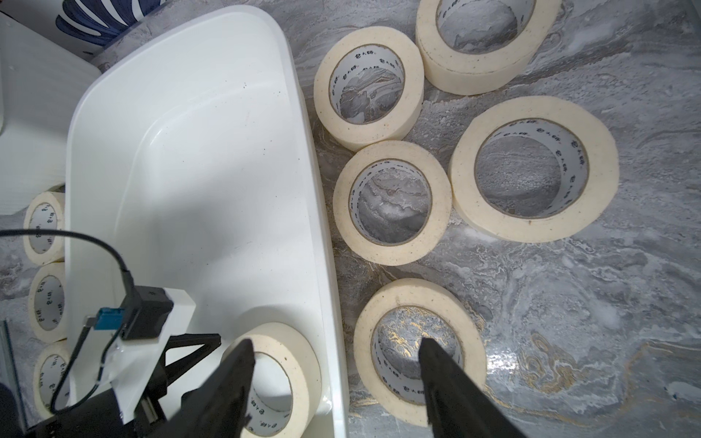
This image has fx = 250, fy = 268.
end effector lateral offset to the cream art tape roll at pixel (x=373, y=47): 3.4 cm right
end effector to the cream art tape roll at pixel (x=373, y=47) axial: 24.4 cm
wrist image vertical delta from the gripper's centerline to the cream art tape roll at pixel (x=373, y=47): 11.9 cm up
